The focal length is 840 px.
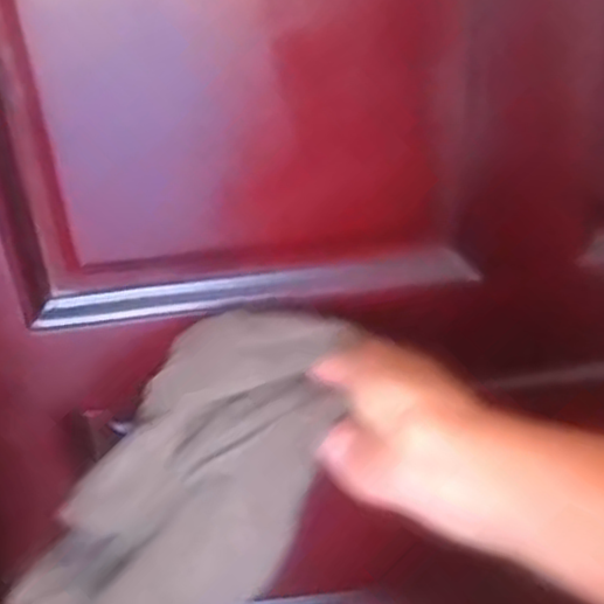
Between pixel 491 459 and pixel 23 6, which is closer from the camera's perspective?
pixel 491 459

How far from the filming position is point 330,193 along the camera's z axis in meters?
0.48

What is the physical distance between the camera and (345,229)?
49.5 centimetres

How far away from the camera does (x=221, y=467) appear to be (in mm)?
454

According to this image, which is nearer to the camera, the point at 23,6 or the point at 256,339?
the point at 23,6

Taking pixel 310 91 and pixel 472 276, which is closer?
pixel 310 91

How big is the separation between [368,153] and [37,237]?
19.3cm

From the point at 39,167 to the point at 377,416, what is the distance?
0.23m

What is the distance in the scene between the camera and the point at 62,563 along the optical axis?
1.577 feet

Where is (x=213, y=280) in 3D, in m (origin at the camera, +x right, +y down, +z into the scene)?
(-0.053, -0.013, 0.500)

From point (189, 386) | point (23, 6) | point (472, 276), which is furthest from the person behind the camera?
point (472, 276)

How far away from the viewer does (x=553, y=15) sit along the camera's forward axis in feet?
1.50

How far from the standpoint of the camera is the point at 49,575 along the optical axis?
0.48 metres

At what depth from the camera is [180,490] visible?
0.46 metres

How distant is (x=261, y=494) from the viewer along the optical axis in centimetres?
46.2

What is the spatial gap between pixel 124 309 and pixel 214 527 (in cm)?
13.9

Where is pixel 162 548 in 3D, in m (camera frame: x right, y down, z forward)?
(-0.077, 0.137, 0.460)

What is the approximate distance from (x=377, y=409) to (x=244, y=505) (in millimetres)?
105

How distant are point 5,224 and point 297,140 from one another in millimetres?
169

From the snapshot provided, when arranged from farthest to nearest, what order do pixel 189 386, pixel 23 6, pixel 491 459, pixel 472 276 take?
pixel 472 276 > pixel 189 386 > pixel 23 6 > pixel 491 459

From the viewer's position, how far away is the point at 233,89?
0.46 m

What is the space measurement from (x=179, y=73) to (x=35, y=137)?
0.08 m

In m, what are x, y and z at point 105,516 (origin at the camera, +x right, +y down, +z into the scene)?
(-0.110, 0.120, 0.463)
